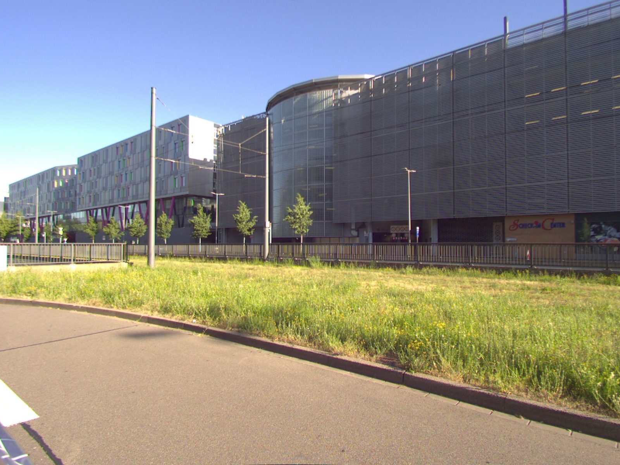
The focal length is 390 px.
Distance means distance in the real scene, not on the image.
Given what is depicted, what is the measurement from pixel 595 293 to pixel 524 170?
33.6m

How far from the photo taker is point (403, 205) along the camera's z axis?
159ft

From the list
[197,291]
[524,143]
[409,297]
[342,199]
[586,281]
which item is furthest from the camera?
[342,199]

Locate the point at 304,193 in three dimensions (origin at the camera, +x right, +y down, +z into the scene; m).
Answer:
(-0.80, -5.59, 57.50)

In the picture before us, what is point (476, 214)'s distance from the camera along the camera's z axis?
1700 inches

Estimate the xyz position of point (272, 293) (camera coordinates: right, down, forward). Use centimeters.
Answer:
(-93, 145, 955)

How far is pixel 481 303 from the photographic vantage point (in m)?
7.89

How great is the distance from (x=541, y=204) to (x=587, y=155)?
5.61 metres

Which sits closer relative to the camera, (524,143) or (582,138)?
(582,138)

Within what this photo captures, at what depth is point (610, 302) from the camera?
9.58 meters

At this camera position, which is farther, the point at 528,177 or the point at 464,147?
the point at 464,147

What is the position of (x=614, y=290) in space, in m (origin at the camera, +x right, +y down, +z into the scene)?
(9.35, 1.73, 12.26)

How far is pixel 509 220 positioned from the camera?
41538mm

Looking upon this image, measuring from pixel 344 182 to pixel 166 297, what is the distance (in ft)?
153

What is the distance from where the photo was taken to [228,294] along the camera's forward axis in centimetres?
925

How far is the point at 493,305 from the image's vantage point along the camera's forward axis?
8.39m

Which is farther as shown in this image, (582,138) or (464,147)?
(464,147)

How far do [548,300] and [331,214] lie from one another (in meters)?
46.6

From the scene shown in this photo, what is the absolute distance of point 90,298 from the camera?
8.91 metres

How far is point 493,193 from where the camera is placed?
42022 millimetres

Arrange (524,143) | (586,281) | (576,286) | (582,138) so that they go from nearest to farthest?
(576,286) → (586,281) → (582,138) → (524,143)

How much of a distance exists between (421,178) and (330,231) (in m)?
15.1

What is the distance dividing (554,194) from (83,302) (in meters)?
41.9
